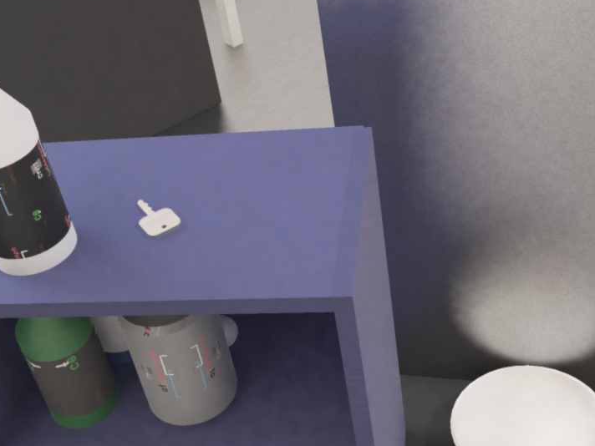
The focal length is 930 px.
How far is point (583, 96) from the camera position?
75.1 centimetres

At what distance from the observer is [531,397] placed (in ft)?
3.13

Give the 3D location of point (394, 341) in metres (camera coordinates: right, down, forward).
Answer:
(0.091, 0.111, 0.871)

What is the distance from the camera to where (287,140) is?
28.97 inches

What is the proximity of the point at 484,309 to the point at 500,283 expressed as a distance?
4.0cm

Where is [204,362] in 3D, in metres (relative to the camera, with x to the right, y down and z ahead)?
(-0.072, 0.108, 0.715)

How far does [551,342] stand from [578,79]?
11.95 inches

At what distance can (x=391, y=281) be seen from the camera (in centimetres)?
93.2

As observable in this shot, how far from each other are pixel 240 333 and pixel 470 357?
27.7 centimetres

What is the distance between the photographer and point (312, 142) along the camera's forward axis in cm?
72.9

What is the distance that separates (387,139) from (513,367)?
0.976 feet

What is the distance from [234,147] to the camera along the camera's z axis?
73.9 cm

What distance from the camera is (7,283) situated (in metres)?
0.65

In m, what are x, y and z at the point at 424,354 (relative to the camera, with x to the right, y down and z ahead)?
(0.136, 0.140, 0.988)

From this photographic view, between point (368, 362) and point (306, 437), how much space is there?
107mm

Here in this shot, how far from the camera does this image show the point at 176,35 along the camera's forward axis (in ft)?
9.12

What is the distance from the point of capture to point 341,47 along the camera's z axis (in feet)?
2.55

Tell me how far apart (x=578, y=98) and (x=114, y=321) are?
427 mm
